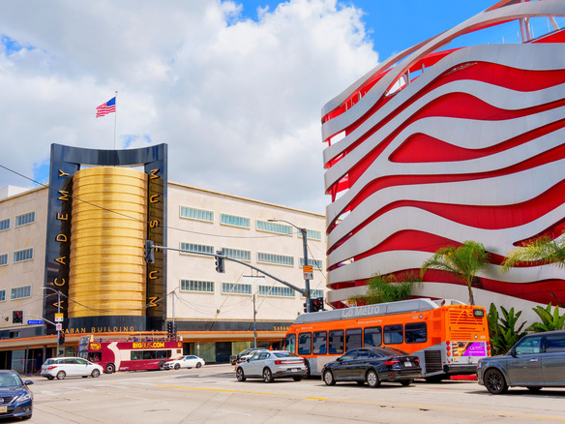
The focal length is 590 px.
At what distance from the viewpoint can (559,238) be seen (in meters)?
32.2

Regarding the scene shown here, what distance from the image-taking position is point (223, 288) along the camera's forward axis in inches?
2858

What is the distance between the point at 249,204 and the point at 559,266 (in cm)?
5073

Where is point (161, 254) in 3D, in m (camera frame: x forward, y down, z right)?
(68.04, 4.80, -13.83)

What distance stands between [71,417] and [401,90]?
34763 mm

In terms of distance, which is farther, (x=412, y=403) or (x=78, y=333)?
(x=78, y=333)

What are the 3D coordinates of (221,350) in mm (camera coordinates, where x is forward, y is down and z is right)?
(73356, 17153, -7568)

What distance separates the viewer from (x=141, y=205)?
226 ft

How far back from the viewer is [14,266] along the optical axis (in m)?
72.8

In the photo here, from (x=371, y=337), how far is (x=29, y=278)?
55.1 m

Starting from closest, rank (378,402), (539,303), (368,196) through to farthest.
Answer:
1. (378,402)
2. (539,303)
3. (368,196)

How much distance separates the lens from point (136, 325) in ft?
213

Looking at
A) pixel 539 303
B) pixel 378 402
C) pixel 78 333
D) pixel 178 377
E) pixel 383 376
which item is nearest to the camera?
pixel 378 402

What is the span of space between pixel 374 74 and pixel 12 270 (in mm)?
50626

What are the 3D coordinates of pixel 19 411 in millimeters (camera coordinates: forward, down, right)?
(16158, 5365, -7045)

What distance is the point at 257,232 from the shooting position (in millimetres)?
77938

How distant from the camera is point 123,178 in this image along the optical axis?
67891 mm

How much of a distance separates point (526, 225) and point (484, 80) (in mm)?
10205

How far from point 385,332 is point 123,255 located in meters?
45.2

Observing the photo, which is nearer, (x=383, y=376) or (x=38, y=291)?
(x=383, y=376)

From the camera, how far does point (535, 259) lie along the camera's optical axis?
1218 inches

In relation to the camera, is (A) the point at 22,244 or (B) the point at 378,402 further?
(A) the point at 22,244

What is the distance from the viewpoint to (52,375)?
4598cm
